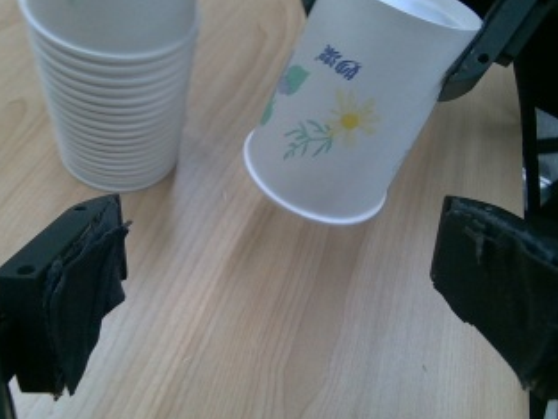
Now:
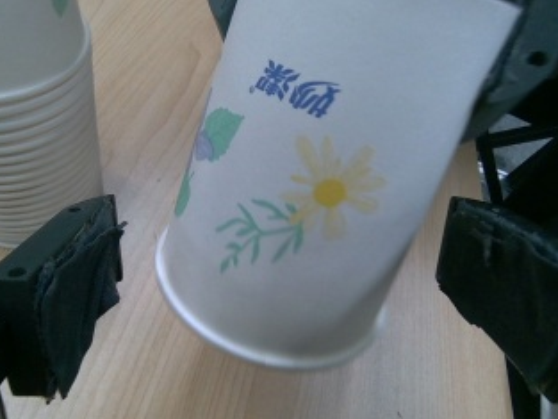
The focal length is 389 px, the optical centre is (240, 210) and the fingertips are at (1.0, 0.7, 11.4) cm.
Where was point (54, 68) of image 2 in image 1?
[172, 42]
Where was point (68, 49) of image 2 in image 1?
[181, 27]
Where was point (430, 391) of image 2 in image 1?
[454, 353]
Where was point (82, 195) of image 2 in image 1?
[167, 150]
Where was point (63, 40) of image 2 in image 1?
[178, 19]
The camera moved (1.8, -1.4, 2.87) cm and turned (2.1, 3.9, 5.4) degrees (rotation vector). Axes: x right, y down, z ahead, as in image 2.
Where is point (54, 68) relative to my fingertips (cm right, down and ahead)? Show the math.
Match in image 1: (172, 42)
Lens distortion: small
With the camera's turn undone = (172, 42) rotated by (-2.1, -3.9, -5.4) degrees = (131, 65)
Shift in x = 131 − 54 = 77 px
Pixels from centre = 131 − 240 = -109 px
Depth = (focal length × move right − pixels from centre × move ahead) / shift = (389 × 1.8 − (-109) × 2.87) / 77 = (700.2 − (-312.83)) / 77 = 1013.03 / 77 = 13.2 cm
Right of the camera = (x − centre x) × depth / focal length = (54 − 240) × 13.2 / 389 = -6.3 cm
Down from the camera = (y − centre y) × depth / focal length = (68 − 210) × 13.2 / 389 = -4.8 cm
Offset = (right, down, depth) − fingertips = (-6.3, -4.8, 13.2) − (1.0, 0.7, 11.4) = (-7.3, -5.5, 1.8) cm
Between the fingers? no
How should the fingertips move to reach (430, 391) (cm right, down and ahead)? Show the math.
Match in image 1: (454, 353)
Lens distortion: small
With the camera's turn undone = (454, 353) rotated by (-2.1, -3.9, -5.4) degrees = (436, 345)
Shift in y = 345 − 391 = -46 px
Pixels from centre = 345 − 210 = 135 px
Depth = (focal length × move down − pixels from centre × move ahead) / shift = (389 × (-1.4) − 135 × 2.87) / (-46) = (-544.6 − 387.45) / (-46) = -932.05 / (-46) = 20.3 cm
Right of the camera = (x − centre x) × depth / focal length = (430 − 240) × 20.3 / 389 = 9.9 cm
Down from the camera = (y − centre y) × depth / focal length = (391 − 210) × 20.3 / 389 = 9.4 cm
Offset = (right, down, depth) − fingertips = (9.9, 9.4, 20.3) − (1.0, 0.7, 11.4) = (8.9, 8.7, 8.9) cm
Between the fingers? no
